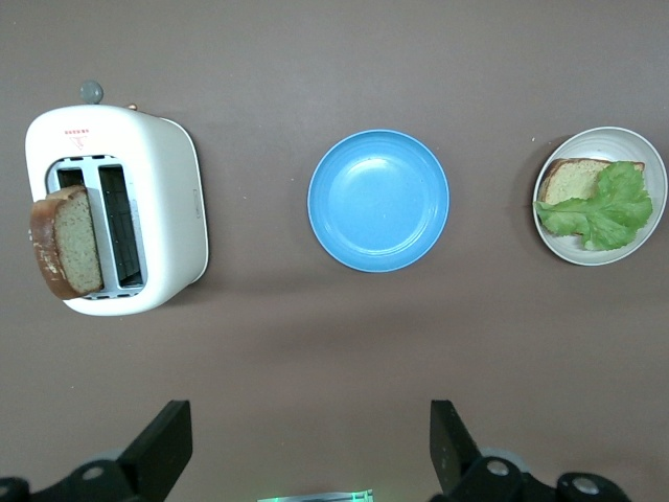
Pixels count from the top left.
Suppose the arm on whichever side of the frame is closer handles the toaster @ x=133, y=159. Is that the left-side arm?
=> yes
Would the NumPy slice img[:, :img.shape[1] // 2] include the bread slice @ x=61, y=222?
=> yes
